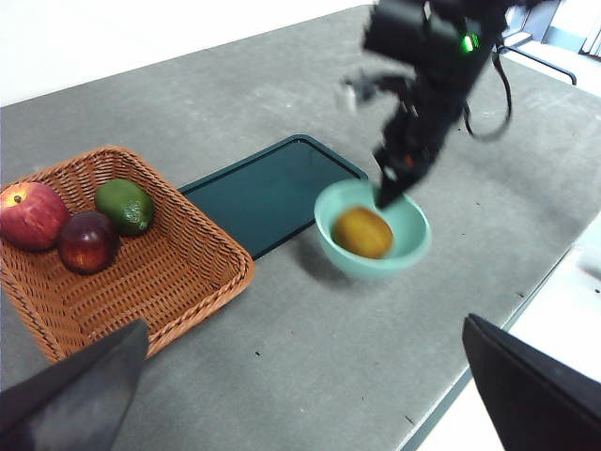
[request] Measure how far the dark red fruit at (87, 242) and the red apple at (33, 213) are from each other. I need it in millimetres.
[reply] 68
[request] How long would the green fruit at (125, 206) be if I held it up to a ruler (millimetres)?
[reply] 75
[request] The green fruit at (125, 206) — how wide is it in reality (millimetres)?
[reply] 50
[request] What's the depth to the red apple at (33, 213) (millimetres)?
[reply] 450
